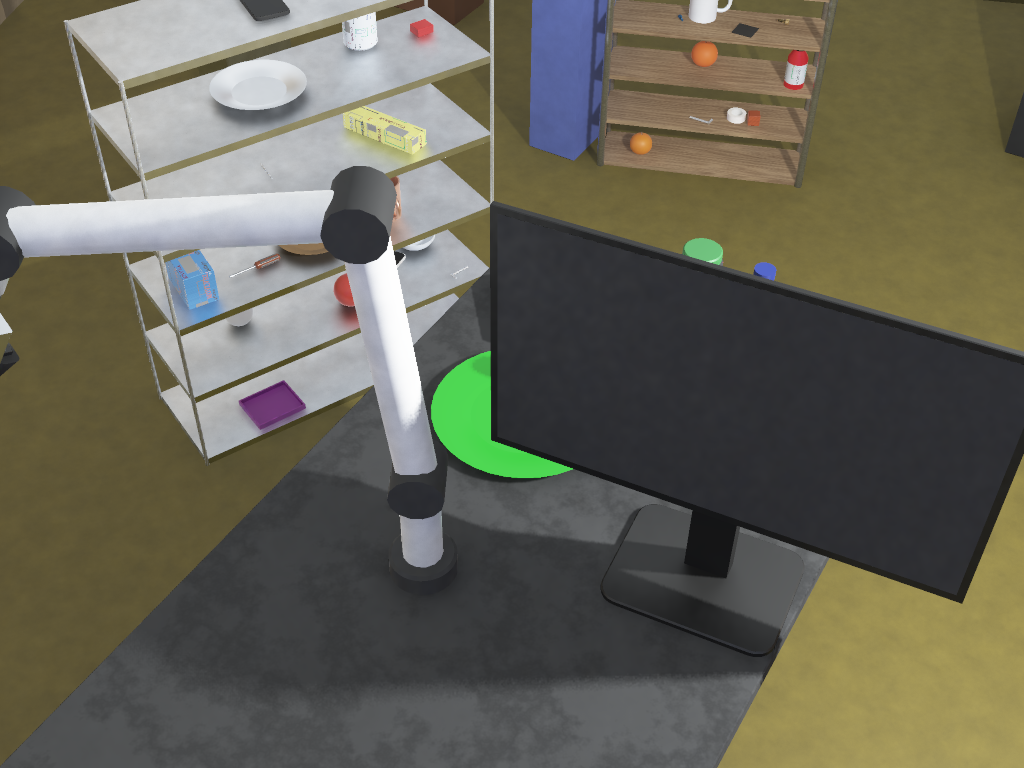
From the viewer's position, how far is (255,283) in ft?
8.840

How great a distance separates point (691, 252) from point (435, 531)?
590 millimetres

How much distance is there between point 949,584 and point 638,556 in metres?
0.376

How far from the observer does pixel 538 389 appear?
59.03 inches

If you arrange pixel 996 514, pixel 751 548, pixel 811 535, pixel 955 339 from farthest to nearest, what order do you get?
pixel 751 548 → pixel 811 535 → pixel 996 514 → pixel 955 339

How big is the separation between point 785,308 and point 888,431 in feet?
0.565

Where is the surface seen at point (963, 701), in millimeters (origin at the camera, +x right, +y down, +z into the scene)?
(850, 598, 2433)

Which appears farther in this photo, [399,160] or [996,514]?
[399,160]

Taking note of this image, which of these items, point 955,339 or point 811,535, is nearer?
point 955,339

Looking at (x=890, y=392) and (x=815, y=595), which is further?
(x=815, y=595)

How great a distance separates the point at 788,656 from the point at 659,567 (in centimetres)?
101.9

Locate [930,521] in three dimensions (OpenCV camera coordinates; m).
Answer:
(0.442, 0.145, 1.365)

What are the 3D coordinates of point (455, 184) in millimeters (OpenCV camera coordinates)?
(-129, -456, 2957)

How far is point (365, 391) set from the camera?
118.77 inches

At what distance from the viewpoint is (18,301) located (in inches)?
128.03

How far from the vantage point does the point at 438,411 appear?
1785 millimetres

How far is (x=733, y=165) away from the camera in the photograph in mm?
3691

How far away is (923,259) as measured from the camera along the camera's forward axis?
340.4cm

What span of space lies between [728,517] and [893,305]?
1.940m

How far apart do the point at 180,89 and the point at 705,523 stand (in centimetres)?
152.3

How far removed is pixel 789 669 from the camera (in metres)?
2.482

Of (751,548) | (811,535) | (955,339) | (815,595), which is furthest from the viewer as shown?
(815,595)

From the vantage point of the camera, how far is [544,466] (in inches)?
67.48
